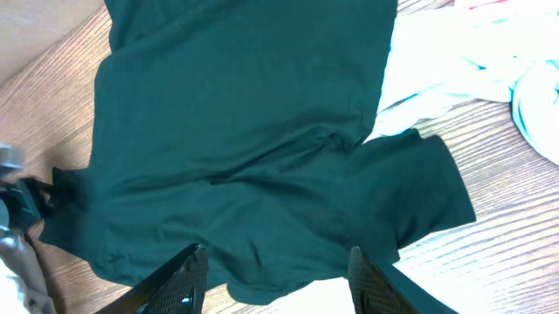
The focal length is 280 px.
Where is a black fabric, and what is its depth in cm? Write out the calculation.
Position in the image: (233, 168)
Edge pixels: (92, 152), (448, 152)
Size in pixels = 448 − 92 = 356 px
Physical size ≈ 54.4 cm
Depth = focal length × physical size ÷ size in pixels = 280 × 54.4 ÷ 356 = 42.8 cm
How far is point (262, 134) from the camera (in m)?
0.40
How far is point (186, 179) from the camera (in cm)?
43.4
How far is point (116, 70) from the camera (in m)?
0.46
